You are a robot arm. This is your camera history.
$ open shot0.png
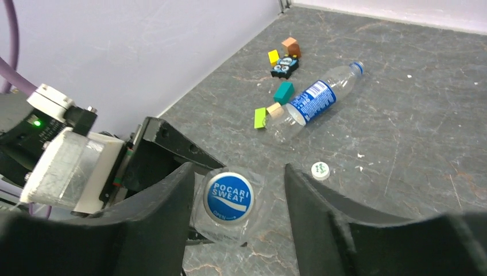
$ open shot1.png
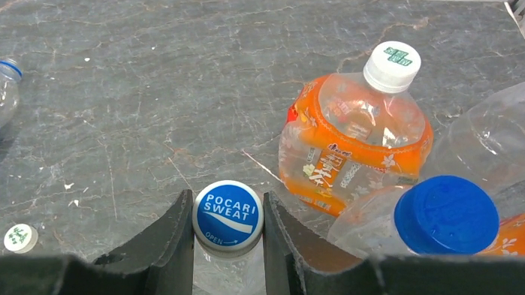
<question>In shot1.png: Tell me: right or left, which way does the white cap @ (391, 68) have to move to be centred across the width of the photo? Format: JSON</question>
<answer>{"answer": "left"}</answer>
